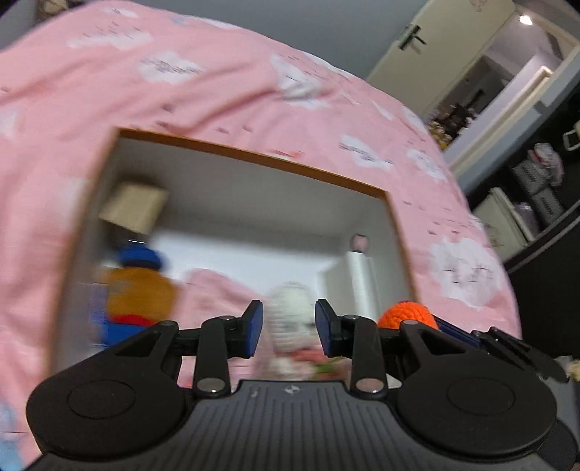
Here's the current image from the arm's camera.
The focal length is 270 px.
[request] So how far away from us is the spot at (347, 238) in this picture, in centimetres? A rough figure will do.
[reply] 36 cm.
[request] Ranking the spot at (477, 316) and the spot at (305, 459) by distance from the camera, which comes out farther?
[reply] That's the spot at (477, 316).
[request] What is the distance between the camera and the spot at (225, 242), in centimetres? A rough figure will do.
[reply] Approximately 31 cm.
[request] Depth of the spot at (99, 82) from the viewer, in centimetres? A rough figure will do.
[reply] I'd estimate 31 cm.
[request] Is the spot at (443, 352) more distant from the camera than 3.6 cm? (yes/no)
[reply] yes
[request] Tell me the distance from the viewpoint to the spot at (95, 216). Measure in centimetres. A rough figure will do.
[reply] Close to 19 cm.
[request] distance the spot at (443, 352) and the spot at (347, 238)
Measure in centimetres. A rough figure will do.
[reply] About 29 cm, straight-line.
